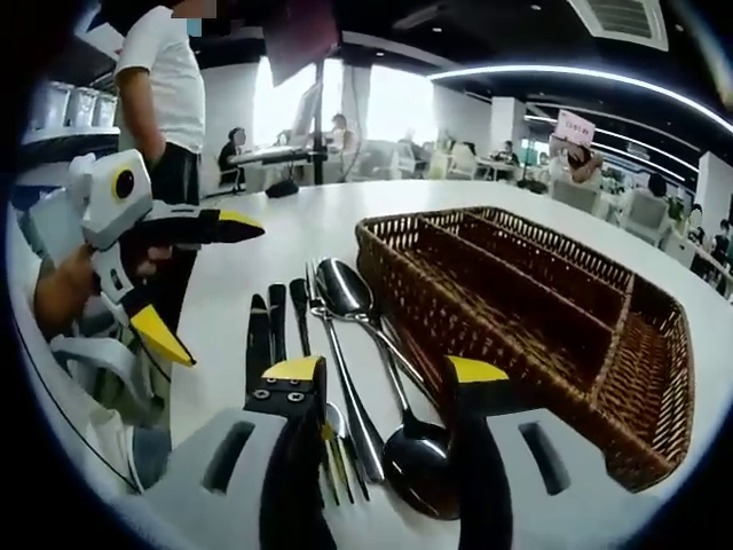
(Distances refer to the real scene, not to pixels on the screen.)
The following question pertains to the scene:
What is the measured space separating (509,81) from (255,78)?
5.019m

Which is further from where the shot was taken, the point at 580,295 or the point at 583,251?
the point at 583,251

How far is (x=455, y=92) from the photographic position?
4.459 m

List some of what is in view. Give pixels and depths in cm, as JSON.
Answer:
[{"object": "spoons", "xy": [394, 441], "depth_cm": 10.1}]

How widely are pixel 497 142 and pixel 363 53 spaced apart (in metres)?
3.695

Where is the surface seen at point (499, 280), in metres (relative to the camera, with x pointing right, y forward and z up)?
(0.108, 0.198, -0.022)

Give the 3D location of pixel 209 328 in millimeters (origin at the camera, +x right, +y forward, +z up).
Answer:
(-148, 165, -63)

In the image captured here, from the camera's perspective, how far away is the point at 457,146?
3.413 metres

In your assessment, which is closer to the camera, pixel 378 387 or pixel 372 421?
pixel 372 421

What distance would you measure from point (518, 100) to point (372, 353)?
649.7cm

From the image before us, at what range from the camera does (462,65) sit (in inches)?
134.67

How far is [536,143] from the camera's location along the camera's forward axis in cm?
300.8

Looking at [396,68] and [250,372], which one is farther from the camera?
[396,68]

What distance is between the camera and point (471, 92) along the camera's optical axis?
4.584 m

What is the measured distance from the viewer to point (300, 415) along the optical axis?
0.064 metres

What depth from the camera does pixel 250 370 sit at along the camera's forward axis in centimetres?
13.5

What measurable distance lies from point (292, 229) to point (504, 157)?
4.360m

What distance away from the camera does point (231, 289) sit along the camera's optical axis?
0.217 m
